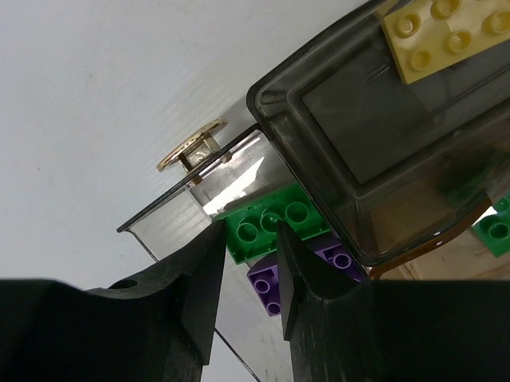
To touch the yellow lego near (431, 35) and then the green lego near (252, 222), should the gripper travel to the right or left?
Options: left | right
left
Suppose I rotate this shot 90° counterclockwise to make it portrait. Will the green lego near (252, 222) sit lower or higher in the frame than the yellow lego near (431, 35)?
Options: lower | higher
lower
Using screen coordinates where y increases downward, is the dy needed to move a cursor from the yellow lego near (431, 35) to the green lego near (252, 222) negative or positive?
Options: positive | negative
positive
